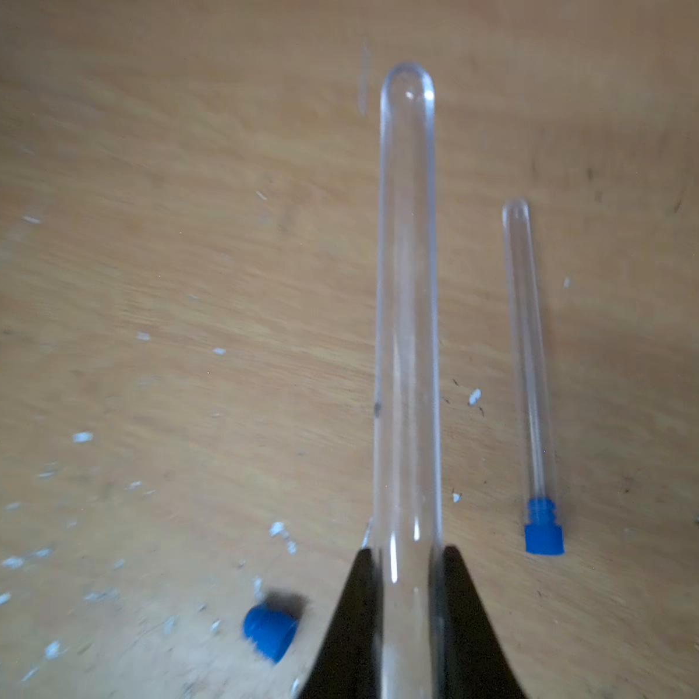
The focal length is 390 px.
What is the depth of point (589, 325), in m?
0.190
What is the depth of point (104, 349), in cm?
21.8
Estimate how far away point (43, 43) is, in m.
0.288
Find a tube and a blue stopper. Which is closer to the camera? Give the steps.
Tube: at (531, 387), depth: about 18.5 cm
Blue stopper: at (543, 532), depth: about 16.2 cm
Depths: 16.2 < 18.5
Answer: blue stopper
